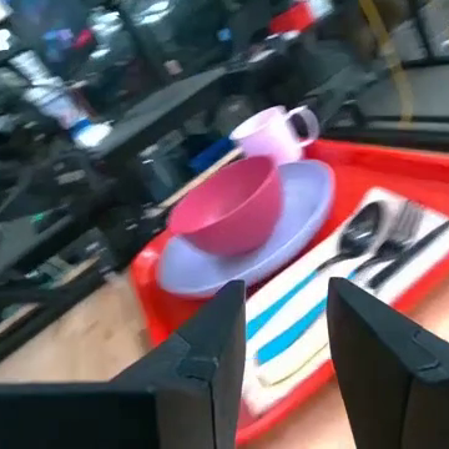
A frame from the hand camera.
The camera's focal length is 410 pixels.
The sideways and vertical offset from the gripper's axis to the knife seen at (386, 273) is 0.108 metres to the right and 0.106 metres down.
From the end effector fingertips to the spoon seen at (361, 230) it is 0.298 metres.
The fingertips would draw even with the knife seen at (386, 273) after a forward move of 0.215 metres.
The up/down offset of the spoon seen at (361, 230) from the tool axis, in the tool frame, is 0.086 metres down.
